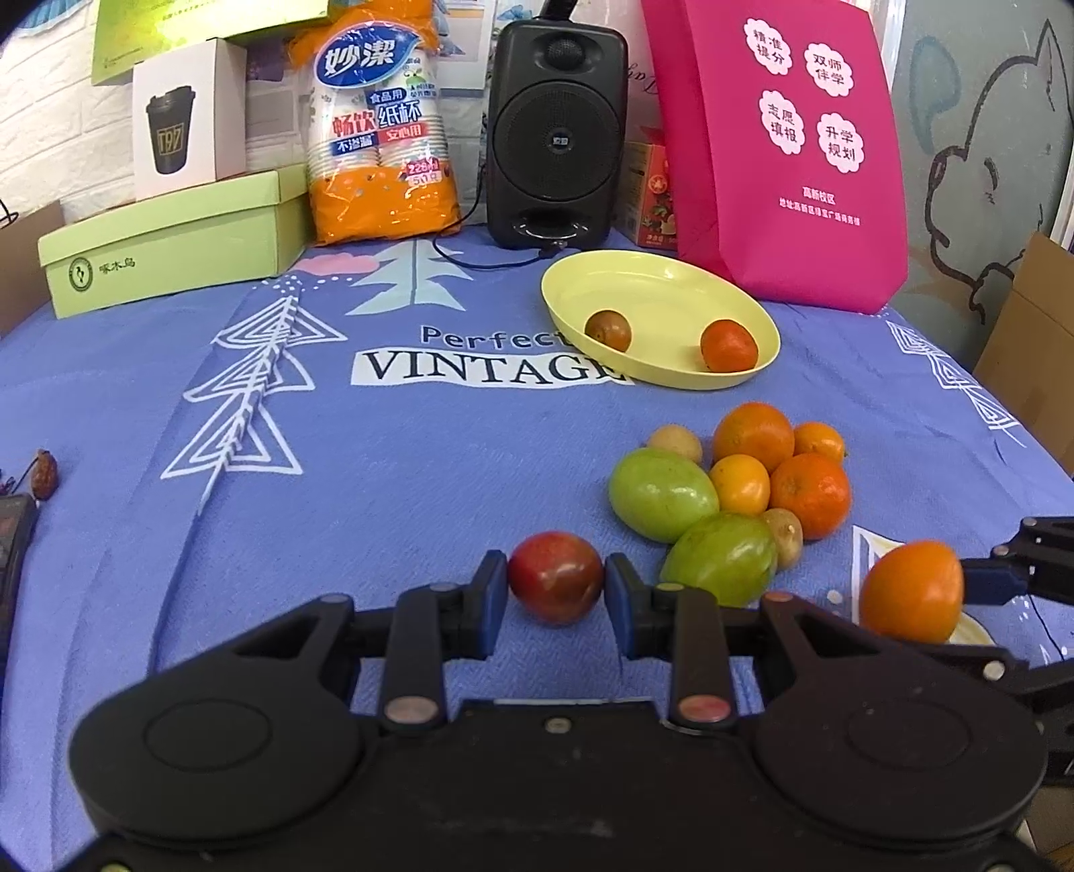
Would a gripper nudging the green box at x=168, y=244 straight to the image's vertical midline push it left or right?
=> Right
If I tell you to grab whichever is farther left in the image, which do you take, the orange cup pack or the black speaker?
=> The orange cup pack
Taking the top-left corner as the origin, which would have the maximum y pixel coordinate, the black speaker or the red fruit at x=554, y=585?
=> The red fruit
